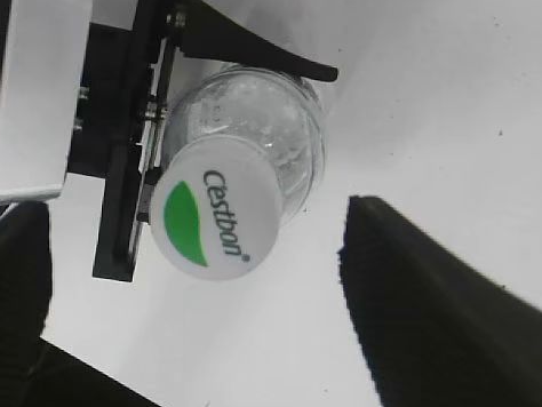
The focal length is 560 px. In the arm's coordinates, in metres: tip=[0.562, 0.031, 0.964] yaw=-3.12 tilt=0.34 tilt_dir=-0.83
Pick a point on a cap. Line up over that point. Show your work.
Cap: at (217, 200)
Where the gripper would land: (206, 226)
Error right in the image ≈ 0.002 m
Error up in the image ≈ 0.006 m
Image right, in the arm's axes = (cos(yaw), sin(yaw)) = (cos(-3.12), sin(-3.12)) = (-1.000, -0.022)
Image up, in the arm's axes = (-sin(yaw), cos(yaw)) = (0.022, -1.000)
Move = error right × image right + error up × image up = 0.002 × (-1.000, -0.022) + 0.006 × (0.022, -1.000) = (-0.002, -0.006) m
Goal = tip + move = (0.562, 0.031) + (-0.002, -0.006) = (0.560, 0.025) m
Length of the move = √((-0.002)² + (-0.006)²) = 0.006 m
Lined up before moving (within 0.02 m)? 0.006 < 0.02, so yes
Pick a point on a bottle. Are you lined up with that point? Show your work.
Bottle: at (242, 154)
Where the gripper would land: (206, 226)
Error right in the image ≈ 0.007 m
Error up in the image ≈ 0.016 m
Image right, in the arm's axes = (cos(yaw), sin(yaw)) = (cos(-3.12), sin(-3.12)) = (-1.000, -0.022)
Image up, in the arm's axes = (-sin(yaw), cos(yaw)) = (0.022, -1.000)
Move = error right × image right + error up × image up = 0.007 × (-1.000, -0.022) + 0.016 × (0.022, -1.000) = (-0.007, -0.016) m
Goal = tip + move = (0.562, 0.031) + (-0.007, -0.016) = (0.555, 0.015) m
Length of the move = √((-0.007)² + (-0.016)²) = 0.017 m
Lined up (within 0.02 m)? 0.017 < 0.02, so yes
